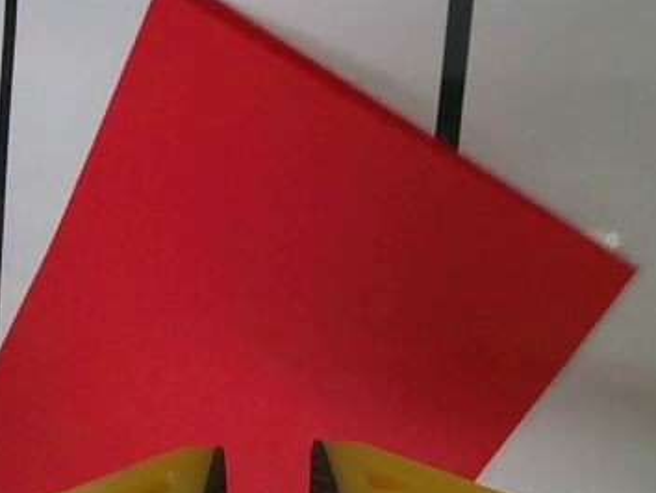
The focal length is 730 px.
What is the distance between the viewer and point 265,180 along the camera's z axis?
0.131m

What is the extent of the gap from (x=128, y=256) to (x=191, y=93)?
35 mm

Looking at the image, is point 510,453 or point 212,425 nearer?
point 510,453

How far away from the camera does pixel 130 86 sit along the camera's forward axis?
141mm

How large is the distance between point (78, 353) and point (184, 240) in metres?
0.037

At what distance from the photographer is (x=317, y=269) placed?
5.05 inches

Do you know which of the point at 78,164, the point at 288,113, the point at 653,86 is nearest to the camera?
the point at 653,86

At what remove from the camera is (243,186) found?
0.436 ft

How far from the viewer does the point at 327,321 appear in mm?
128

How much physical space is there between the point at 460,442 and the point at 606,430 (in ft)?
0.071

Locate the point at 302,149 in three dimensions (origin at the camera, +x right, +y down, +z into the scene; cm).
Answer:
(-0.5, -1.7, 12.8)

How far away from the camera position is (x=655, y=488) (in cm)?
11.0

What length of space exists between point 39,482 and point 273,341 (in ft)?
0.229

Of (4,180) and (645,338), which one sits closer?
(645,338)

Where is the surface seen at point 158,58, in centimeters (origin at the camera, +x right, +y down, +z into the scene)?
(-3.3, -3.7, 13.8)

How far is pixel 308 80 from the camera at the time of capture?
0.126m

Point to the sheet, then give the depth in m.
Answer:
(291, 262), 0.130 m

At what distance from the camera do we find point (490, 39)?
0.374ft
